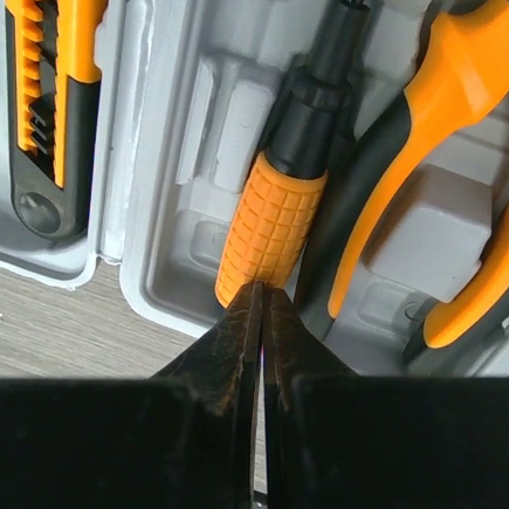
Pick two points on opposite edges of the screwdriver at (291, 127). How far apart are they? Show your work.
Physical span ≈ 1.7 cm
Edge pixels: (269, 120), (331, 141)
Apparent span = sqrt((331 - 269)^2 + (141 - 120)^2) = 65 px
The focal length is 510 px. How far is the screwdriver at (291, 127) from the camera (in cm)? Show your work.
Depth = focal length * physical span / apparent span = 510 * 1.7 / 65 = 13.3 cm
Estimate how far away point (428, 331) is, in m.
0.15
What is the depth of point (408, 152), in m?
0.12
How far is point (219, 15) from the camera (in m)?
0.11
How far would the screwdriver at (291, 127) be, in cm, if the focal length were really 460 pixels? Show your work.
Depth = focal length * physical span / apparent span = 460 * 1.7 / 65 = 12.0 cm
